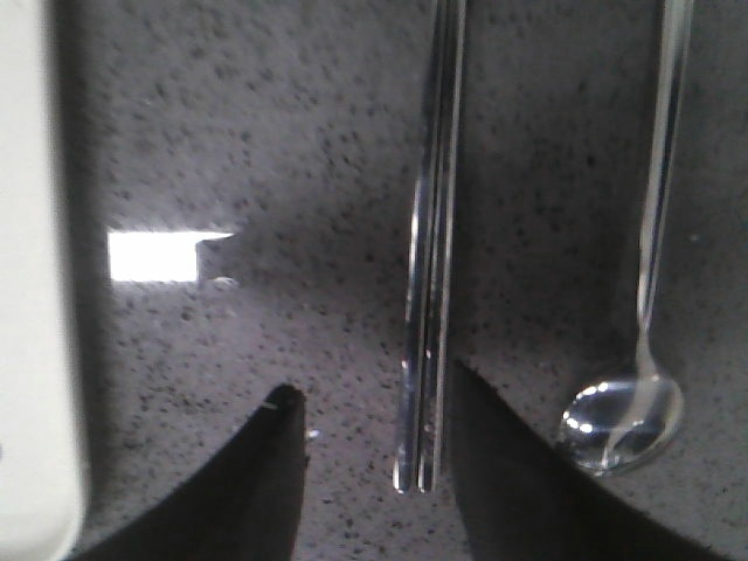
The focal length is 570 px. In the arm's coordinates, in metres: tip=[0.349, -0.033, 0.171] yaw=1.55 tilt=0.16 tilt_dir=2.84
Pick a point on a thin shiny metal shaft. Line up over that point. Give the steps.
Thin shiny metal shaft: at (427, 310)
Going straight down, the gripper lands at: (373, 335)
Offset right in the picture ≈ 0.016 m
Offset up in the picture ≈ 0.007 m
Picture right, in the arm's axes = (cos(yaw), sin(yaw)) = (cos(1.55), sin(1.55)) = (0.021, 1.000)
Picture up, in the arm's axes = (-sin(yaw), cos(yaw)) = (-1.000, 0.021)
Move = offset right × picture right + offset up × picture up = 0.016 × (0.021, 1.000) + 0.007 × (-1.000, 0.021) = (-0.007, 0.016) m
Target = tip + move = (0.349, -0.033) + (-0.007, 0.016) = (0.342, -0.017) m
Length of the move = √((-0.007)² + 0.016²) = 0.017 m
Lined up already (within 0.02 m)? 0.017 < 0.02, so yes
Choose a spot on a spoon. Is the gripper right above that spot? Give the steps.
Spoon: at (622, 420)
Going straight down, the gripper lands at: (373, 335)
Offset right in the picture ≈ 0.078 m
Offset up in the picture ≈ -0.030 m
Picture right, in the arm's axes = (cos(yaw), sin(yaw)) = (cos(1.55), sin(1.55)) = (0.021, 1.000)
Picture up, in the arm's axes = (-sin(yaw), cos(yaw)) = (-1.000, 0.021)
Move = offset right × picture right + offset up × picture up = 0.078 × (0.021, 1.000) + (-0.030) × (-1.000, 0.021) = (0.032, 0.077) m
Target = tip + move = (0.349, -0.033) + (0.032, 0.077) = (0.381, 0.044) m
Length of the move = √(0.032² + 0.077²) = 0.083 m
Lined up (within 0.02 m)? 0.083 ≥ 0.02, so no
